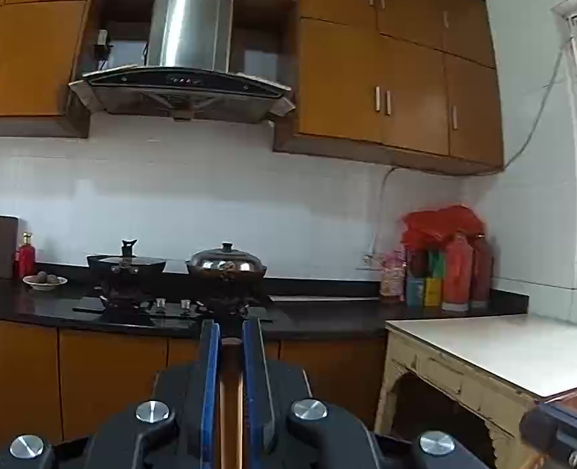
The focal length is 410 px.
<question>Figure out the depth difference between the spot at (447, 48) and the closer spot at (34, 95)
Tell me briefly.</question>
<answer>It's 1.5 feet deeper.</answer>
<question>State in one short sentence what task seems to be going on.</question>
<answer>The gripper is facing a kitchen counter, but no specific task is clearly under way.</answer>
<question>How far back from the lens is the stove located at (166, 305)? Tell me briefly.</question>
<answer>4.8 feet or so.</answer>
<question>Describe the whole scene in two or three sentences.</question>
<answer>A kitchen with wooden cabinets, a dark countertop and white tiled walls is seen from behind a black and blue gripper. Two covered pans sit on the stove beneath a metal range hood, with a red bottle and a small dish to the left. On the right are a red plastic bag, several bottles and containers, and a light-topped table.</answer>
<question>Find the depth of the spot at (96, 179). Tell me briefly.</question>
<answer>Looks like 5.6 feet.</answer>
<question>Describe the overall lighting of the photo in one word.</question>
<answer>Dim</answer>
<question>If you stretched a string from the stove located at (166, 305) straight to the spot at (359, 22), how long would it be? Tell me briefly.</question>
<answer>The distance is about 4.7 feet.</answer>
